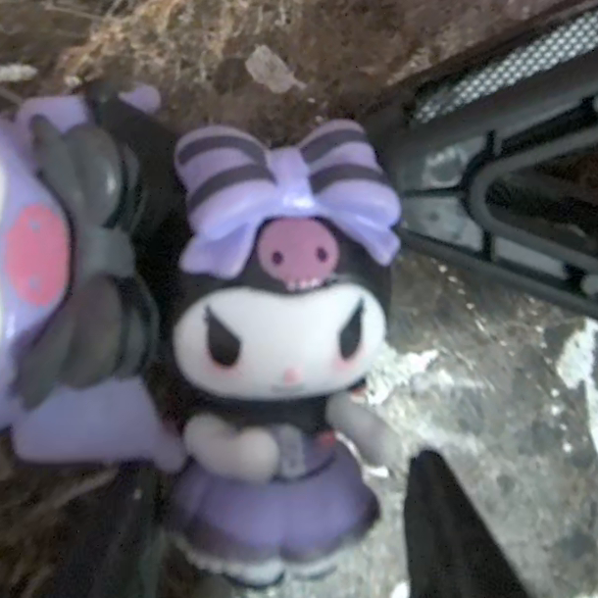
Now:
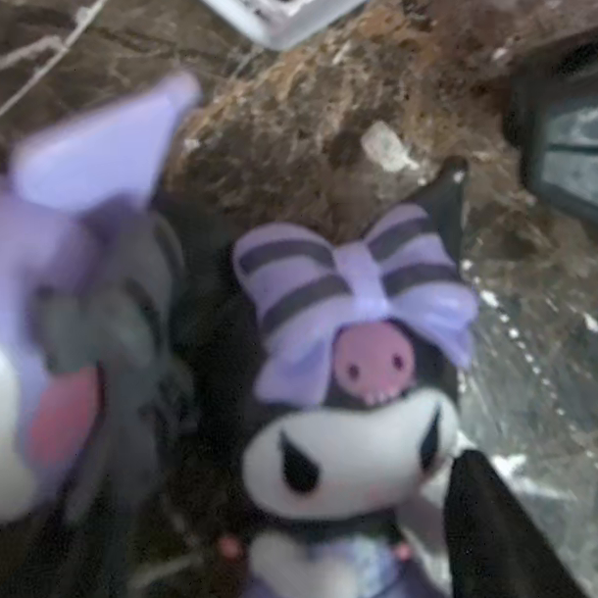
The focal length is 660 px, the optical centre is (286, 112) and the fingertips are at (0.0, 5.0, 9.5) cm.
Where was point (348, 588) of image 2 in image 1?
[268, 458]
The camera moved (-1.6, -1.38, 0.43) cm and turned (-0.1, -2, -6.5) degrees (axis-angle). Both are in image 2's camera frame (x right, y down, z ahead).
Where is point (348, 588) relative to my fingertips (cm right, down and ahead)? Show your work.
Same point in image 1: (268, 458)
Lens distortion: small
Without the rotation = (268, 458) rotated by (0.1, 2, 6.5) degrees = (252, 453)
Shift in y = 453 - 588 = -135 px
Pixels from centre = 453 - 112 = 341 px
Depth = (focal length · move down - pixels from centre · move ahead) / shift = (660 · (-1.38) - 341 · 0.43) / (-135) = (-910.8 - 146.63) / (-135) = -1057.43 / (-135) = 7.8 cm
Right of the camera ≈ 0.7 cm
Down from the camera ≈ 5.3 cm
Offset = (right, down, depth) - fingertips = (0.7, 5.3, 7.8) - (0.0, 5.0, 9.5) = (0.7, 0.3, -1.7) cm
Between the fingers? yes
